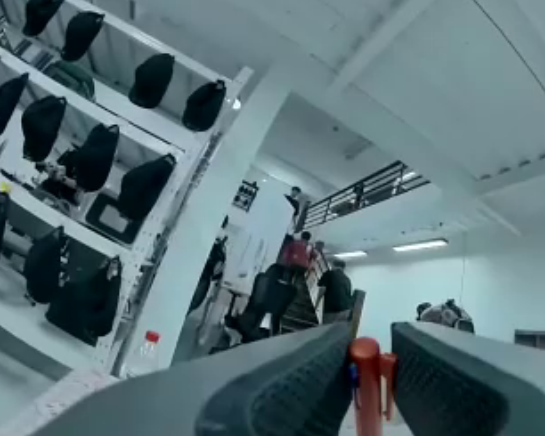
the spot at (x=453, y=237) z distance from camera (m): 3.78
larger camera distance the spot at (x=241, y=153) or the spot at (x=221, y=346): spot at (x=221, y=346)
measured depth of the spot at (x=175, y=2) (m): 1.99
